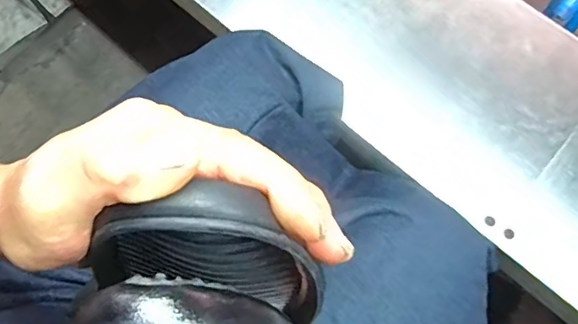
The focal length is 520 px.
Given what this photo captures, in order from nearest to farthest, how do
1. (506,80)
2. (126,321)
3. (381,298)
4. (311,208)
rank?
(126,321)
(311,208)
(381,298)
(506,80)

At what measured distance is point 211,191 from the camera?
174 millimetres

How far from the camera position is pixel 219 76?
1.569 feet

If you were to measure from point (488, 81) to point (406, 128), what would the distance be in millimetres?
102

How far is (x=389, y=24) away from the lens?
1.899 feet

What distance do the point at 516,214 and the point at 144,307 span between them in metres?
0.456

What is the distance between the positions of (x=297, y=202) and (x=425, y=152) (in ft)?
1.288

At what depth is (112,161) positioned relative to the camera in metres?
0.164

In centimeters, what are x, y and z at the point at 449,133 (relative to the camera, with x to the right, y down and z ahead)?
(16.2, -3.1, 55.2)

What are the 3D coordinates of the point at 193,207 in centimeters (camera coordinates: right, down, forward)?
(-3.1, 1.5, 17.0)

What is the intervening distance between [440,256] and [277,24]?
0.292 metres

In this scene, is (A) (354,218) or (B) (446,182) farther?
(B) (446,182)

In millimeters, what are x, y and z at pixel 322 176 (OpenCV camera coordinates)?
(35, 15, 586)

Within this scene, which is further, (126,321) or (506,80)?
(506,80)

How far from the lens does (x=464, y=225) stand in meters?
0.479

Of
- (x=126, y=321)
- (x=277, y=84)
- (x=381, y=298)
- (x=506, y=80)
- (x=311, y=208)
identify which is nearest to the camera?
(x=126, y=321)

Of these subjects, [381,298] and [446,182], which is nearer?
[381,298]

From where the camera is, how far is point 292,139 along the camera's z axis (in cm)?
53.3

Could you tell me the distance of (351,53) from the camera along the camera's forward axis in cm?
56.9

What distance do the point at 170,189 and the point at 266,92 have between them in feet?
1.104

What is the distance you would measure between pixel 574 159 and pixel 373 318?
26.9 centimetres

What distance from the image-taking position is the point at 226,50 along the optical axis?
0.513 m

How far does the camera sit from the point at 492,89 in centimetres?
56.2
